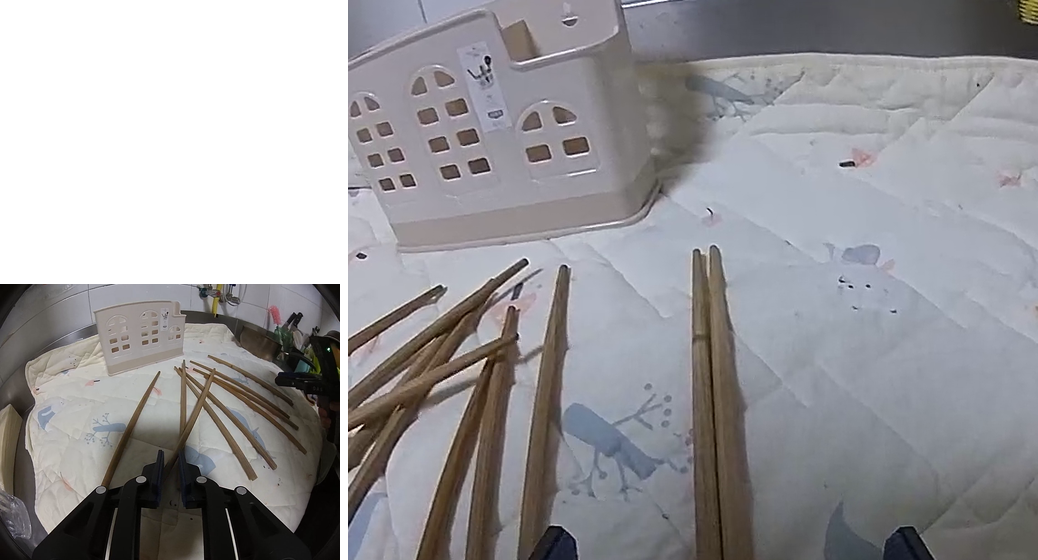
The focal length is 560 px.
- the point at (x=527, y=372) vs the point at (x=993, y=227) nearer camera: the point at (x=527, y=372)
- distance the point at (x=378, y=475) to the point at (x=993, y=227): 31.6 cm
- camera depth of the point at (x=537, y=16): 30.4 cm
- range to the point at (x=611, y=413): 20.1 cm
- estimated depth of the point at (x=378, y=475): 19.5 cm
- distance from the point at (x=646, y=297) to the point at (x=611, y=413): 7.1 cm
